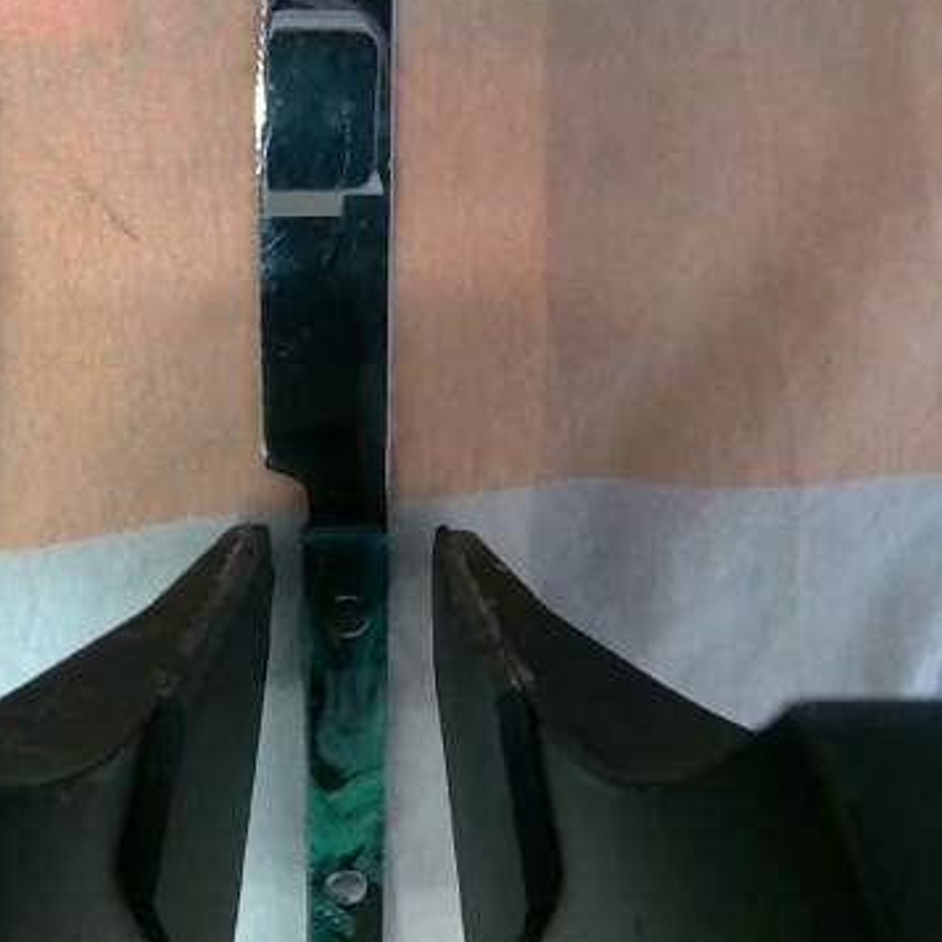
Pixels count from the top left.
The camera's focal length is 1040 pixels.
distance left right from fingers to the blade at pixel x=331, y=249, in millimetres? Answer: 2 left
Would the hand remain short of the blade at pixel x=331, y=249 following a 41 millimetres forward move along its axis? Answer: No.
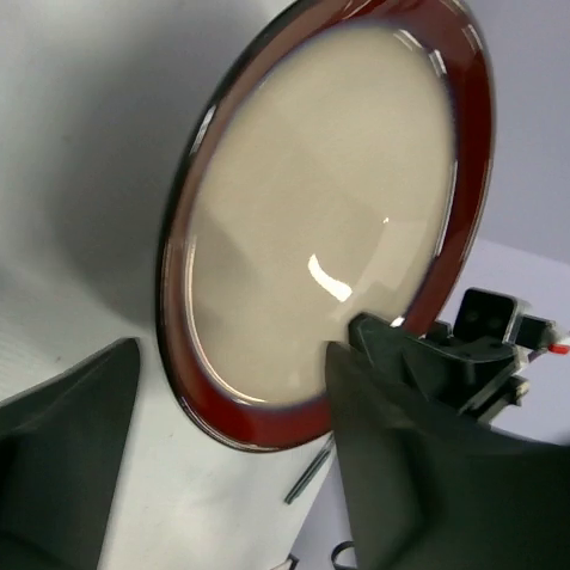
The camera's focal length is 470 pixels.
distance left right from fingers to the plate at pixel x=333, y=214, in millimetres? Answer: 47 right
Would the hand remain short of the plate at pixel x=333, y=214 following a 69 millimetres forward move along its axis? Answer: Yes.
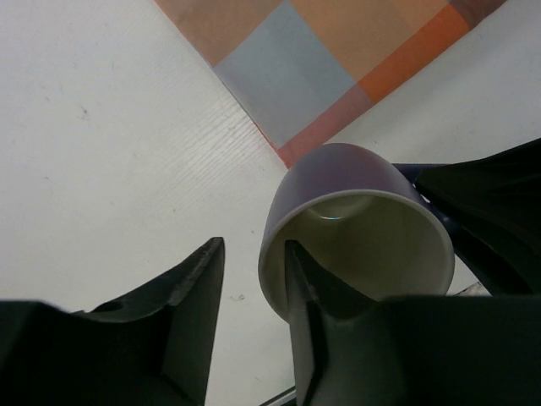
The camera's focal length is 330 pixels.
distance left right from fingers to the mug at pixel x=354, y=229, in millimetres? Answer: 58 right
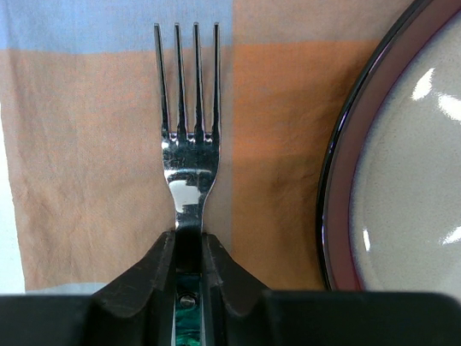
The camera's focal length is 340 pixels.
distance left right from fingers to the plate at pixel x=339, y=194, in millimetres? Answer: 59 right
